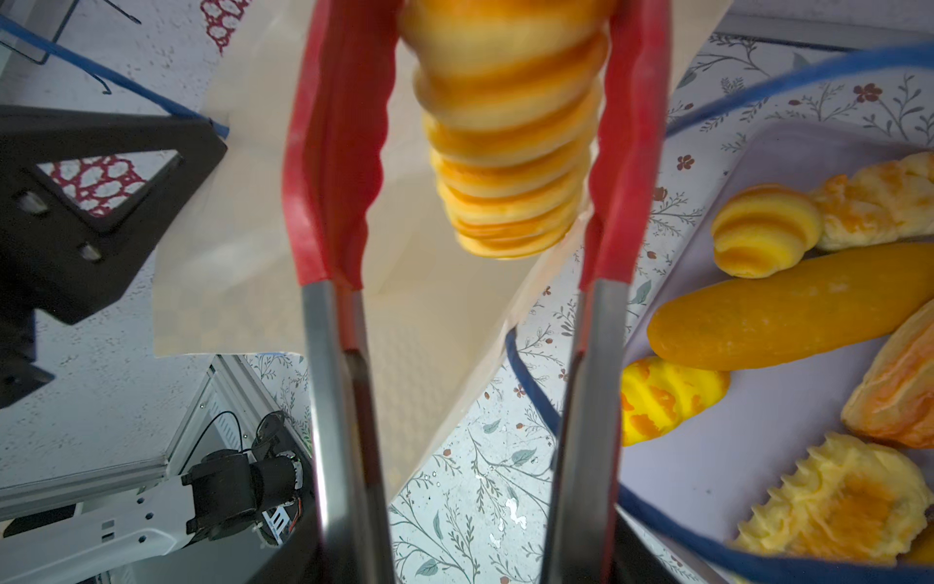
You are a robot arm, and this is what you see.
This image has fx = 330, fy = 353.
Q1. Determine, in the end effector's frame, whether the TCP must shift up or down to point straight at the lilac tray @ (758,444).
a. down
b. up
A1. a

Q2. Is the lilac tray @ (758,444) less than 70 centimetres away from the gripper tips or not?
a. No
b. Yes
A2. b

